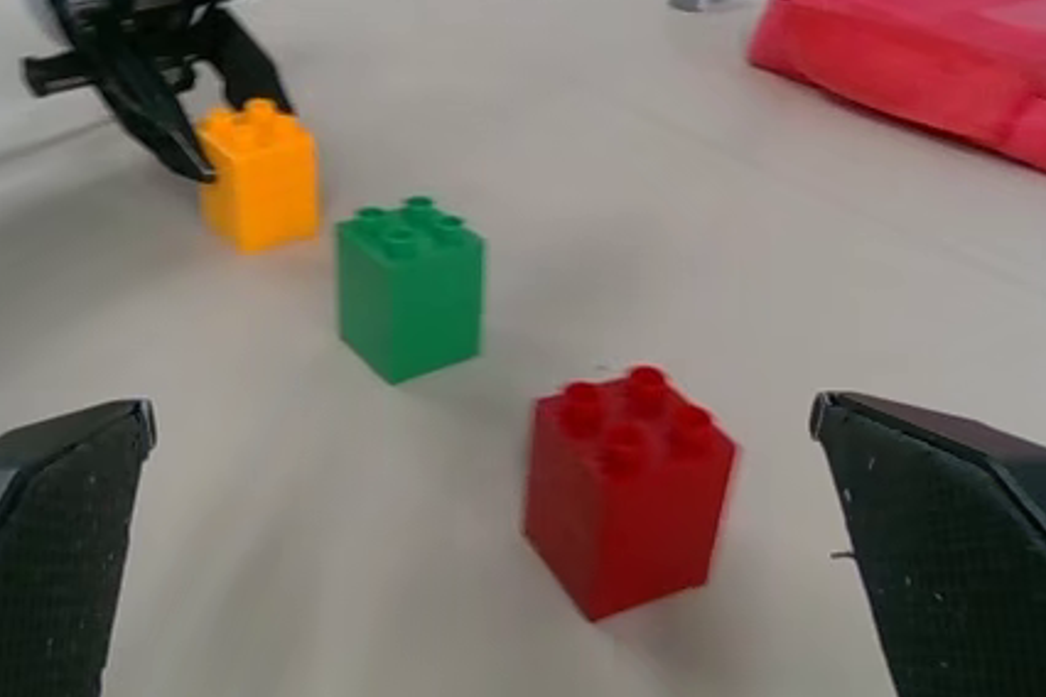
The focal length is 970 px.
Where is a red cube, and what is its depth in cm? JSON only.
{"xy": [629, 462], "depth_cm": 19.0}
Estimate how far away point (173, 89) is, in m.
0.355
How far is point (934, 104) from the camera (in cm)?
46.3
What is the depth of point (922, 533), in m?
0.082
